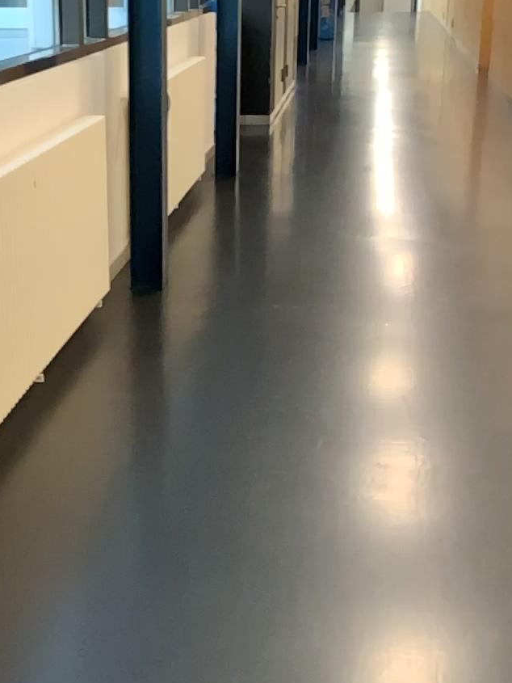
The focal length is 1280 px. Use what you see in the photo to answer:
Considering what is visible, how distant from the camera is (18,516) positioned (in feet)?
11.4

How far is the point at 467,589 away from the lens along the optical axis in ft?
10.2

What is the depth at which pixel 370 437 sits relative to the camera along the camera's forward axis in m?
4.06

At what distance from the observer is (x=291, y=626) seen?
293 cm

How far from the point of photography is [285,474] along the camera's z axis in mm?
3772

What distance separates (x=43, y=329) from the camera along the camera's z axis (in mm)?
4609
